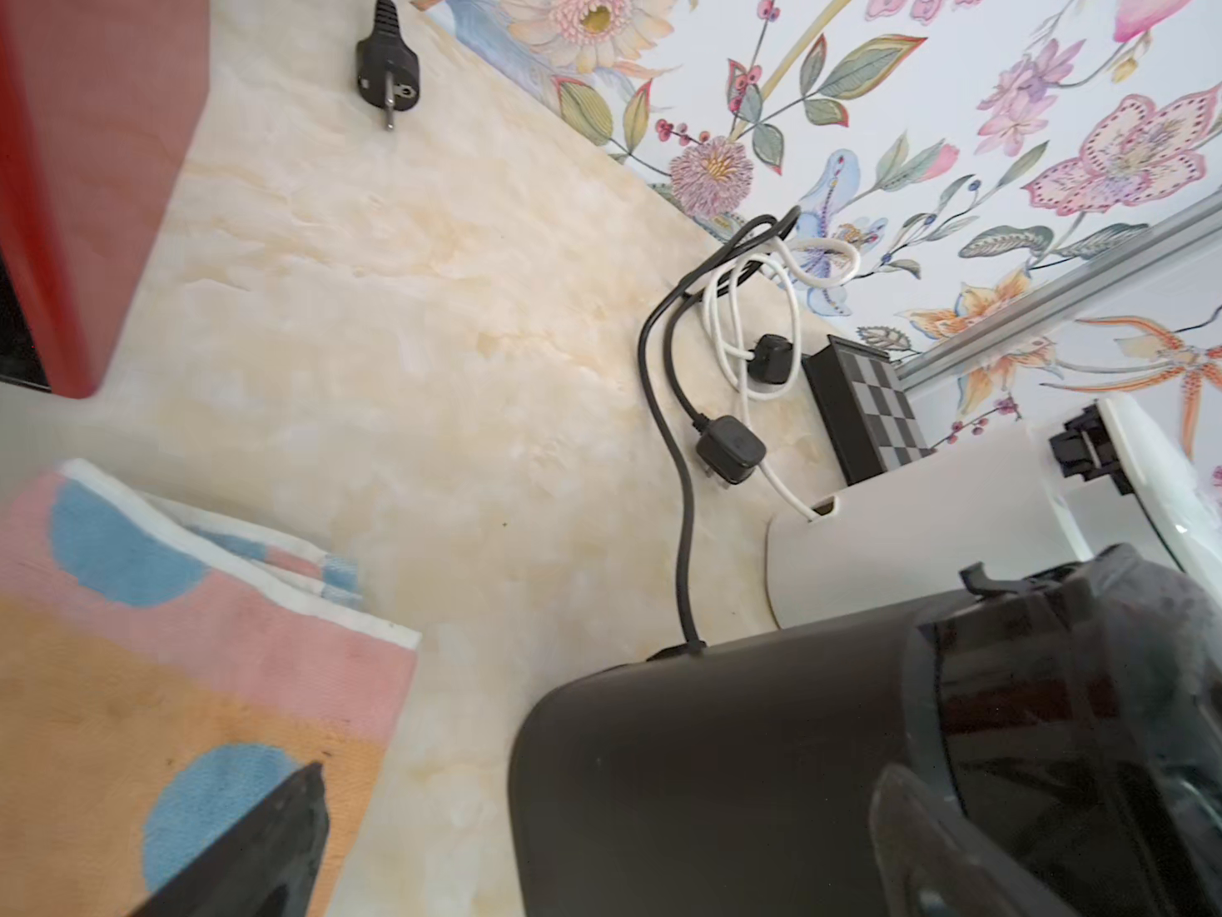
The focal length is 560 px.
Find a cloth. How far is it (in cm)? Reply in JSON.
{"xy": [141, 655], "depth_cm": 15.9}
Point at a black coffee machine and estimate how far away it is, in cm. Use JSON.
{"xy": [741, 839], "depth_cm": 16.4}
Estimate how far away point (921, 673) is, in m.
0.14
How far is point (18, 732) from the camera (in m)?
0.14
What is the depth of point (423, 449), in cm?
28.2
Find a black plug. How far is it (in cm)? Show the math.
Pixel: (386, 62)
Edges: (357, 65), (418, 62)
Size in the image = √((418 - 357)² + (65 - 62)²) = 61 px
Physical size ≈ 3.5 cm
Distance = focal length · physical size / size in the image = 560 · 3.5 / 61 = 32.1 cm
